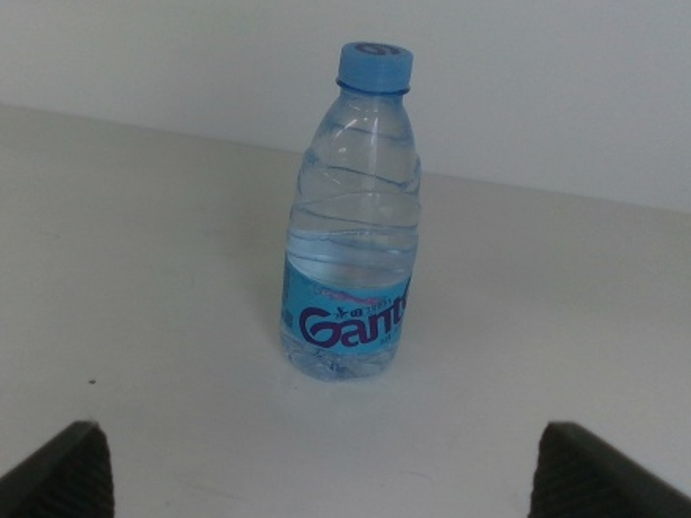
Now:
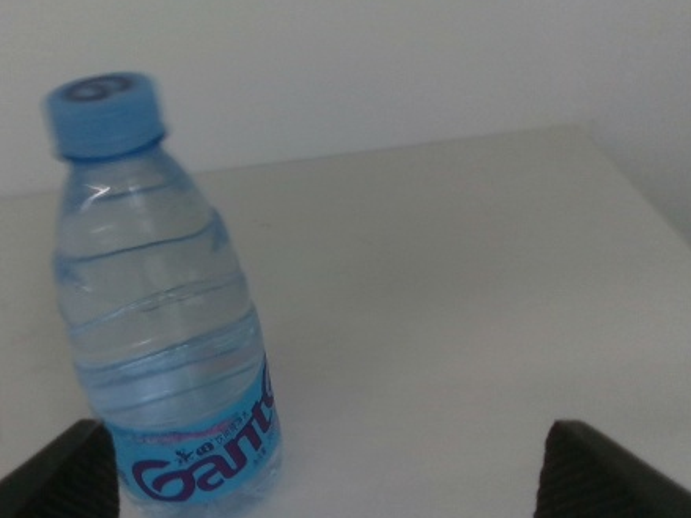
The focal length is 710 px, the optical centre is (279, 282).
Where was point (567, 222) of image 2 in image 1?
[668, 277]
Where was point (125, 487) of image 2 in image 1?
[287, 329]
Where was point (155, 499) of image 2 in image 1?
[307, 341]
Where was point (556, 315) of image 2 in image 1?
[635, 334]
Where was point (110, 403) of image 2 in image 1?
[307, 253]
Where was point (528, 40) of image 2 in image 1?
[681, 126]
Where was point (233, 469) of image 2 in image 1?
[367, 338]
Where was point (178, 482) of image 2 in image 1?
[329, 332]
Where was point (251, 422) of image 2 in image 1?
[390, 309]
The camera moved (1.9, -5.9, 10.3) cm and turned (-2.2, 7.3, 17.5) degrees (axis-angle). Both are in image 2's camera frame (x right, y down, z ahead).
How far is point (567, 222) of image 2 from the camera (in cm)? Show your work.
Same point in image 1: (668, 277)
Lens distortion: small
With the camera's turn undone = (668, 277) rotated by (2.2, -7.3, -17.5) degrees = (538, 154)
Disparity in y = 154 - 222 = -68 px
Pixels from centre = 154 - 282 = -128 px
Depth = (focal length · move down - pixels from centre · move ahead) / disparity = (710 · (-5.9) - (-128) · 10.3) / (-68) = (-4189 - (-1318.4)) / (-68) = -2870.6 / (-68) = 42.2 cm
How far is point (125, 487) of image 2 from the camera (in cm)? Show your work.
Same point in image 1: (287, 329)
Lens distortion: small
With the camera's turn undone = (287, 329) rotated by (2.2, -7.3, -17.5) degrees = (207, 311)
Disparity in y = 311 - 487 = -176 px
Pixels from centre = 311 - 282 = 29 px
Depth = (focal length · move down - pixels from centre · move ahead) / disparity = (710 · (-5.9) - 29 · 10.3) / (-176) = (-4189 - 298.7) / (-176) = -4487.7 / (-176) = 25.5 cm
